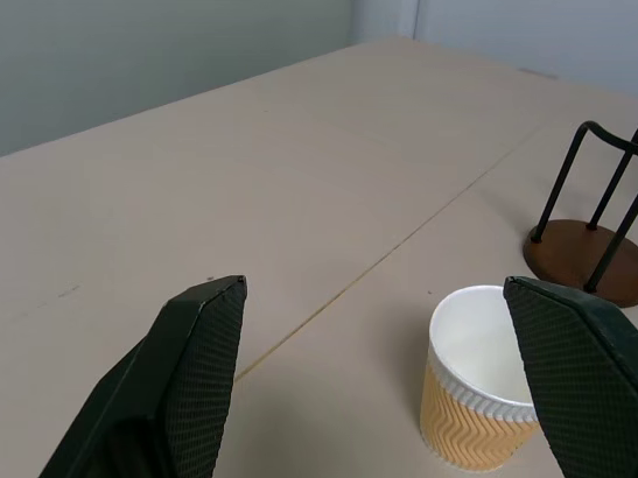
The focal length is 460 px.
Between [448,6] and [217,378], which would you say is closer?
[217,378]

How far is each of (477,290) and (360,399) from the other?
0.333 ft

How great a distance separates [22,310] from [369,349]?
0.833ft

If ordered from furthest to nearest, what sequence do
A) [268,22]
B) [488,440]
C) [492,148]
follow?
[268,22], [492,148], [488,440]

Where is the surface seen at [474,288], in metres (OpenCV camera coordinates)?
(0.081, 0.026, 0.236)

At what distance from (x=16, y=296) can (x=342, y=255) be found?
253 mm

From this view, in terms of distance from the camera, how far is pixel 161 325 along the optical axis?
73 mm

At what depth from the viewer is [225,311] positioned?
0.089m

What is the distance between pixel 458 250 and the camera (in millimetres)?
392

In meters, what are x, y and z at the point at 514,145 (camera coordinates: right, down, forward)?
(0.234, -0.112, 0.545)

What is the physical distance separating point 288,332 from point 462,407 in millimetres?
148

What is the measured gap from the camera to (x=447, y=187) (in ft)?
1.534

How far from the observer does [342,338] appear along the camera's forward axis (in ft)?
1.046

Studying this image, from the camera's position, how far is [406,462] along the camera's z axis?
9.81 inches

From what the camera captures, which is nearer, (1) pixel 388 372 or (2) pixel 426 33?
(1) pixel 388 372

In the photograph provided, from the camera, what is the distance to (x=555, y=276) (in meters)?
0.358

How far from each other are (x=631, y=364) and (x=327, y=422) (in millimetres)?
227

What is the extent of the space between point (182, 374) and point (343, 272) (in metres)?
0.307

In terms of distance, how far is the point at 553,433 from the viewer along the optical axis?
0.081m

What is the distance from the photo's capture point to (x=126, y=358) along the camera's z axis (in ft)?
0.223

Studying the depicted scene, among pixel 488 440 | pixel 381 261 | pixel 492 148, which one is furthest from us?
pixel 492 148

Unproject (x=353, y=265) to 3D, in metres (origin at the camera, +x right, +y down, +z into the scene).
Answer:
(0.029, 0.021, 0.376)
